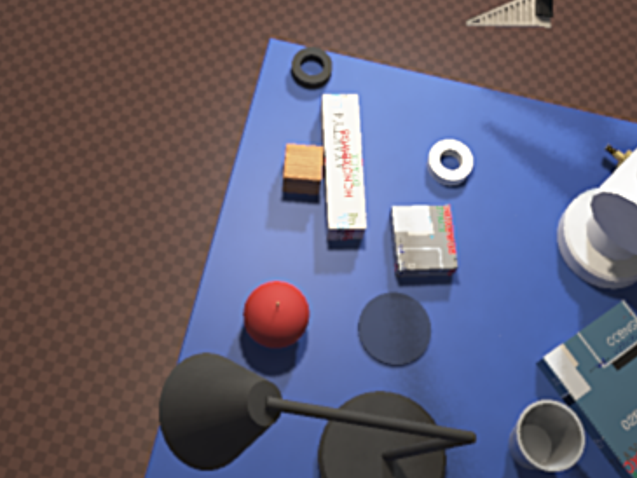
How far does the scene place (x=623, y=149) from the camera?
1.241 m

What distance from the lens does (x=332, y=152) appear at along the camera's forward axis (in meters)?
1.160

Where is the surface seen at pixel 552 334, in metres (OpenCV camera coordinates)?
(0.286, 0.115, 1.142)

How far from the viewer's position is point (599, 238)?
3.684ft

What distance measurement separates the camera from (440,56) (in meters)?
2.378

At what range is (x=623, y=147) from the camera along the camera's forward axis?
1.242 meters

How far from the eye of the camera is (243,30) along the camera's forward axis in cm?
235.8

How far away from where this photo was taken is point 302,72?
48.07 inches

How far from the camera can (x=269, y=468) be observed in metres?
1.062

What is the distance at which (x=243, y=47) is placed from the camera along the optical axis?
2.340 m
